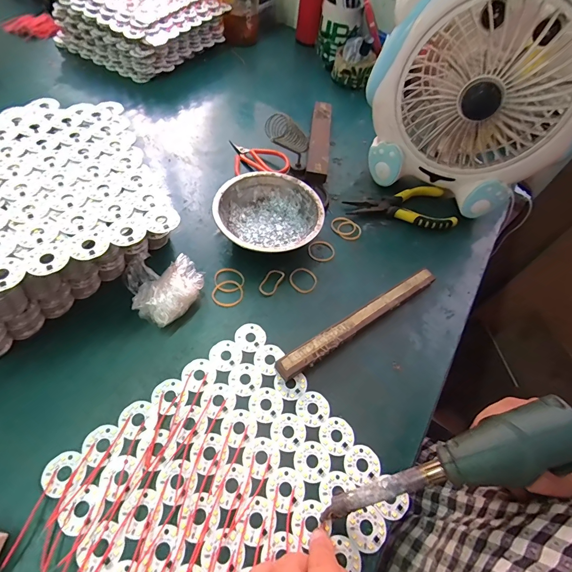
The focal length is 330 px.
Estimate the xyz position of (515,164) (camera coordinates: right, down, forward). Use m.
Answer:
(0.272, -0.144, 0.393)

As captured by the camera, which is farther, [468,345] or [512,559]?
[468,345]

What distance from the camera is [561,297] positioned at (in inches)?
29.24

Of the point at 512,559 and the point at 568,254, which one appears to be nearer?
the point at 512,559

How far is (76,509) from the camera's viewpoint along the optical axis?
0.247 metres

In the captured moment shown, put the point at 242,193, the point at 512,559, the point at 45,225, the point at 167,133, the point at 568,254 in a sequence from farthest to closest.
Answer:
the point at 568,254
the point at 167,133
the point at 242,193
the point at 45,225
the point at 512,559

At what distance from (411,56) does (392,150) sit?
10.6 centimetres

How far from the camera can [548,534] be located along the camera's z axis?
0.198 metres

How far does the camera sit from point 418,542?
0.902 feet

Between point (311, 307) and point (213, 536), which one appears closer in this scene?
point (213, 536)

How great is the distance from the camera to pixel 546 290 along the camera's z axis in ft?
2.470

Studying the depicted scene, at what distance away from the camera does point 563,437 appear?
0.649ft

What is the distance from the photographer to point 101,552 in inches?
9.25

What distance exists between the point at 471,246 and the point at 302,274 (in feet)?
0.769

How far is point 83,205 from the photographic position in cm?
29.5

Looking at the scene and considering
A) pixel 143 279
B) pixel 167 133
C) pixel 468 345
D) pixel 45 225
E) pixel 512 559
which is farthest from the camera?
pixel 468 345

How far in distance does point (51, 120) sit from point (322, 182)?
323mm

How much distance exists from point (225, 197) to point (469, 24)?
32.4cm

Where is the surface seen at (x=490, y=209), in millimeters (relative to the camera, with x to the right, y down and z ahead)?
(271, -102, 440)

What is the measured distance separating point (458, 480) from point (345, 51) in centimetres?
70.7

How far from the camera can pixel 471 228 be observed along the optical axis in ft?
1.486

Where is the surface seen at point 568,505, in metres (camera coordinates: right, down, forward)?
(0.178, 0.139, 0.209)

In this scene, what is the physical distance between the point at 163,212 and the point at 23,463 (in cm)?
23.0
